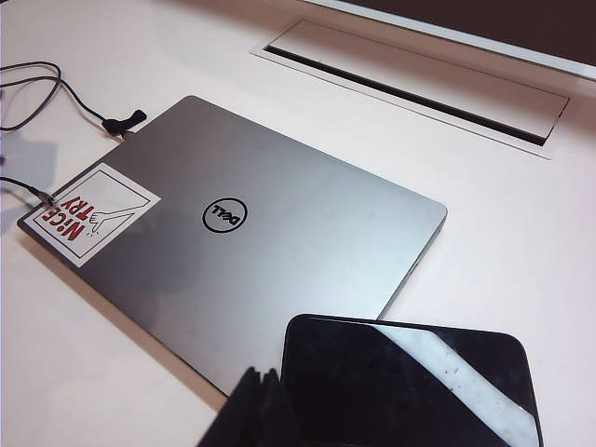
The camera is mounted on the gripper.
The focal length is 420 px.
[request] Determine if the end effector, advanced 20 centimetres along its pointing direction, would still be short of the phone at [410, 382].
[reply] no
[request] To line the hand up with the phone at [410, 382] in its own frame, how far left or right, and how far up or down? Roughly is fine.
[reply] right: 7 centimetres, down: 15 centimetres
